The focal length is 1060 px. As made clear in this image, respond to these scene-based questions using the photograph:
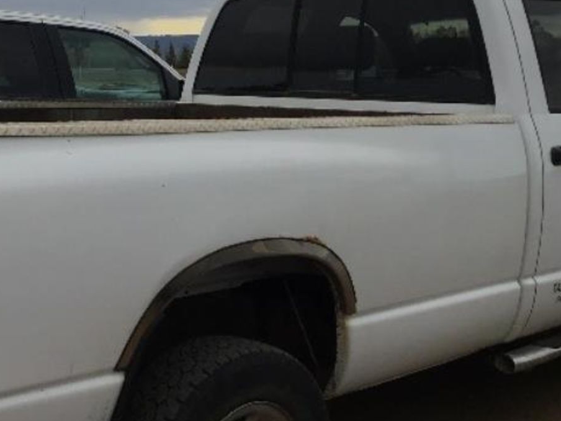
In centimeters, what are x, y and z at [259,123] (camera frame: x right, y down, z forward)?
(-6, -26, 313)

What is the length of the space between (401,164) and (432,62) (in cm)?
106

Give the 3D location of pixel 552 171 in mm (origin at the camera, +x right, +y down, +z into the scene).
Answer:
(1025, -148, 4079)

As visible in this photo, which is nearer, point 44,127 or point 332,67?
point 44,127

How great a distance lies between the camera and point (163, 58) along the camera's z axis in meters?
8.92

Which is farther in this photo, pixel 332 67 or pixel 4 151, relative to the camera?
pixel 332 67

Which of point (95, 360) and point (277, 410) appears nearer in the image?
point (95, 360)

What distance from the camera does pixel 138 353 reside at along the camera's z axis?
2.81 metres

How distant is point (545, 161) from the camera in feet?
13.3

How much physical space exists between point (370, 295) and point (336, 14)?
1.69 m

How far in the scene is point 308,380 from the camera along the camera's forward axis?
10.5 feet

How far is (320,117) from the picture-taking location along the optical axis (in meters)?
4.03

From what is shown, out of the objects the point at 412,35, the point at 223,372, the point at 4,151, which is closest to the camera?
the point at 4,151

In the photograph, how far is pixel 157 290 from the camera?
8.96 ft

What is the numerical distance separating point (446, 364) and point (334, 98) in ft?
5.36

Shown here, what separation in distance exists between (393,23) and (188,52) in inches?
156

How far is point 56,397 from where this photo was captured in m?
2.58

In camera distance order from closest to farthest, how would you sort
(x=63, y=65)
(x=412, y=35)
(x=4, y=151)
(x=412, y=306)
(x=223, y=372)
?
(x=4, y=151)
(x=223, y=372)
(x=412, y=306)
(x=412, y=35)
(x=63, y=65)

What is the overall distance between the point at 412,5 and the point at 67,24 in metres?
3.82

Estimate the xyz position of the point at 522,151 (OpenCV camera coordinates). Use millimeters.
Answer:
(893, -218, 3981)

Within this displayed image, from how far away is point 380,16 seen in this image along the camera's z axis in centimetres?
451

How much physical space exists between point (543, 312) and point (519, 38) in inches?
42.6

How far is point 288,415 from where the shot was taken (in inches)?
124
